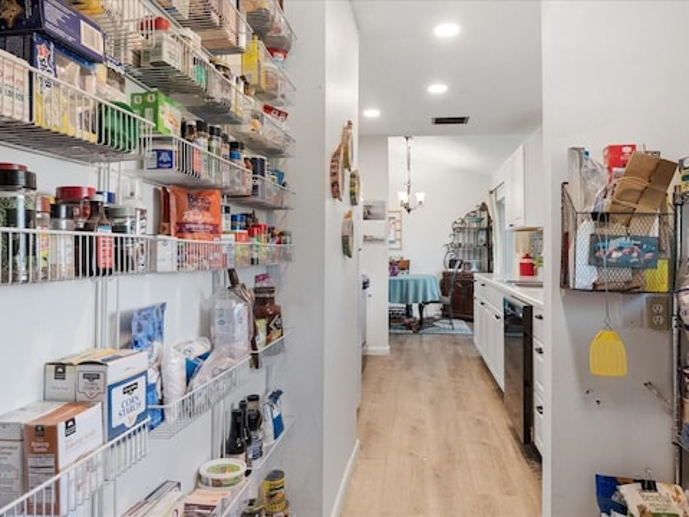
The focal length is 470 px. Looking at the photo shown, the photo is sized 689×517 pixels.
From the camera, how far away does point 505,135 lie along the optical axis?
5934mm

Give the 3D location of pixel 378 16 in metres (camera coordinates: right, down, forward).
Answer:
(0.20, -1.44, 2.79)

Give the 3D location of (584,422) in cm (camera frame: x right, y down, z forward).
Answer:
(97, 66, 185)

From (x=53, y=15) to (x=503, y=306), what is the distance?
11.6 feet

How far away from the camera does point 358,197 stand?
2769 mm

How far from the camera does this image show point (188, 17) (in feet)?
3.84

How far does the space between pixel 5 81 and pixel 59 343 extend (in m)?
0.48

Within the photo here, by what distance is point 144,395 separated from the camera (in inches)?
36.6

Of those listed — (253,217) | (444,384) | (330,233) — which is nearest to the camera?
(253,217)

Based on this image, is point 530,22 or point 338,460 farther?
point 530,22

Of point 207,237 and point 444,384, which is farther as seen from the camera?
point 444,384

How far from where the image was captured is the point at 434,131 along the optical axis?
5490 millimetres

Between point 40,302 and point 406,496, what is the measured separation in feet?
7.27

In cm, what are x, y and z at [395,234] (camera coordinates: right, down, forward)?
(102, -47, 931)

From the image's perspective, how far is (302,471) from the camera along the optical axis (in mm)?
1906

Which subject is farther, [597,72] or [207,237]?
[597,72]

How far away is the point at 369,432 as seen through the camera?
333 cm

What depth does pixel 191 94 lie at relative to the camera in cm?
120

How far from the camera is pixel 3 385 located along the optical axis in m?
0.77

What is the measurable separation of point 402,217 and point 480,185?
1646 mm

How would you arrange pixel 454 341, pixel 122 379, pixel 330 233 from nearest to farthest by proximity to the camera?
pixel 122 379 < pixel 330 233 < pixel 454 341

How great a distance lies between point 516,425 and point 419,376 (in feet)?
5.40

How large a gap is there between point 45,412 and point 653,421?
2034 millimetres
